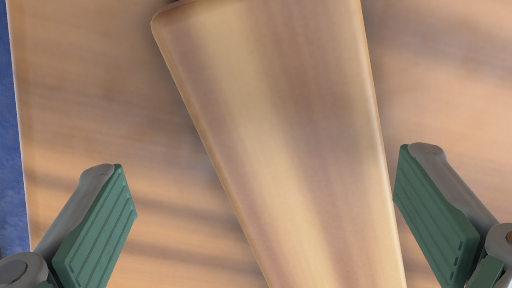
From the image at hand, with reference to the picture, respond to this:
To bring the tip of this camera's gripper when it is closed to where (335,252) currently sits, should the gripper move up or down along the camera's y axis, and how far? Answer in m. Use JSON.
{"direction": "down", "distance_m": 0.039}

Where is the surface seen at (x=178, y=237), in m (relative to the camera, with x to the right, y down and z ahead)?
(-0.042, 0.051, 0.202)

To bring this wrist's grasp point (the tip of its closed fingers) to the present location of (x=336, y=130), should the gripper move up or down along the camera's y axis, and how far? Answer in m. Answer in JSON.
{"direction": "up", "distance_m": 0.018}

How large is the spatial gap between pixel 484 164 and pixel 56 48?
0.20 m

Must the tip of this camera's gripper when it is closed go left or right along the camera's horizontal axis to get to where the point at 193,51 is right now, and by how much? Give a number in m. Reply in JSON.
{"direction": "left", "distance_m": 0.023}

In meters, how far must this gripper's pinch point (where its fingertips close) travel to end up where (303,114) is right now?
0.03

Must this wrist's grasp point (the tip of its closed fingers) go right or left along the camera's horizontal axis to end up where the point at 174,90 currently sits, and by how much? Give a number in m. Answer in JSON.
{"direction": "left", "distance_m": 0.037}

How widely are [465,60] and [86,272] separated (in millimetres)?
157

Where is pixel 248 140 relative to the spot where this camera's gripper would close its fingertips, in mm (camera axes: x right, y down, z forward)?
(-5, -15, 9)

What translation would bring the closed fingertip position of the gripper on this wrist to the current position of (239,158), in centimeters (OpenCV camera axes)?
(-0.9, -0.7, 1.4)

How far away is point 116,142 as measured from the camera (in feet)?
0.56

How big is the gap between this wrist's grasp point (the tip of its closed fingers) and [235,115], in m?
0.03

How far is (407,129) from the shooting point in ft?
0.55

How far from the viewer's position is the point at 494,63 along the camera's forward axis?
152 millimetres

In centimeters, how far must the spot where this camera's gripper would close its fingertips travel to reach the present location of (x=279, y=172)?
1.9

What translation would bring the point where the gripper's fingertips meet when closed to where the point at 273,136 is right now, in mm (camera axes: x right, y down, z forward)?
(5, -16, 8)

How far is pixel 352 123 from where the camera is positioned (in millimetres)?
141

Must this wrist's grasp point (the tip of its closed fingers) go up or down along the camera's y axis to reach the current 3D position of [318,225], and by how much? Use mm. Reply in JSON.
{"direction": "down", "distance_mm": 24}

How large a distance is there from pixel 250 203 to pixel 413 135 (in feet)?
0.26

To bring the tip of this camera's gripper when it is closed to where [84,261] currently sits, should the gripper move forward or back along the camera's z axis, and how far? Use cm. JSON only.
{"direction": "back", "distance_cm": 3.3}
